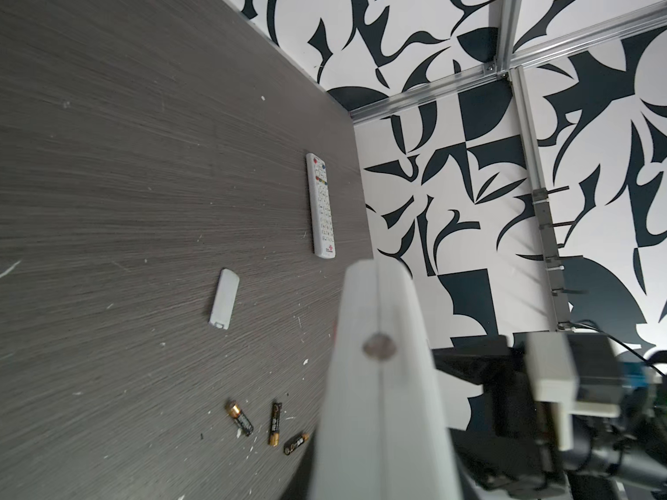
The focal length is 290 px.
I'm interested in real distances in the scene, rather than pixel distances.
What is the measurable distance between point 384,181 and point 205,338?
2.162ft

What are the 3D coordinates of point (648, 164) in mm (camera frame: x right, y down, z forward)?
(725, -183, 566)

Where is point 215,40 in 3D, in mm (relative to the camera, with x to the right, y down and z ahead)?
(-151, -257, 398)

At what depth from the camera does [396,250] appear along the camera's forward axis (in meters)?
0.851

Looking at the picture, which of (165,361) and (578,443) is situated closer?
(578,443)

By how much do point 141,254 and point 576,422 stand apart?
38.3 centimetres

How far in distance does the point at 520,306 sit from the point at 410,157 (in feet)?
1.580

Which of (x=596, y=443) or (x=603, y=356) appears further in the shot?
(x=596, y=443)

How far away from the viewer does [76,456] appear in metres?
0.235

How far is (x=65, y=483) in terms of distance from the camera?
0.230m

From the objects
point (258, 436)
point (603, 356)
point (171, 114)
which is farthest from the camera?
point (258, 436)

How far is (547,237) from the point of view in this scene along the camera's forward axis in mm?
646

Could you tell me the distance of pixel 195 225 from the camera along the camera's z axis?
0.337m

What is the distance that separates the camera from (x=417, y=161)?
807 mm

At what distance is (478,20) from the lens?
548 millimetres

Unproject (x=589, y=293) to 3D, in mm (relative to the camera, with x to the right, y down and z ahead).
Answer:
(624, 100, 635)

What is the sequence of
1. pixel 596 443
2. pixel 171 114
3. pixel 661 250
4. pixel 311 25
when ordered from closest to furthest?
pixel 596 443 < pixel 171 114 < pixel 311 25 < pixel 661 250

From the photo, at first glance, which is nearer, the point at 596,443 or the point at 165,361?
the point at 596,443

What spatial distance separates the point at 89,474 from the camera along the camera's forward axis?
24.0 cm

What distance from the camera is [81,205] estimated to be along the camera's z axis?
0.833ft

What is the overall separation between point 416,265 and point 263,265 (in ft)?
1.731

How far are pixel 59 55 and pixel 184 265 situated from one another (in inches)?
7.07

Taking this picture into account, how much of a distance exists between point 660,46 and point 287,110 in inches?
33.29
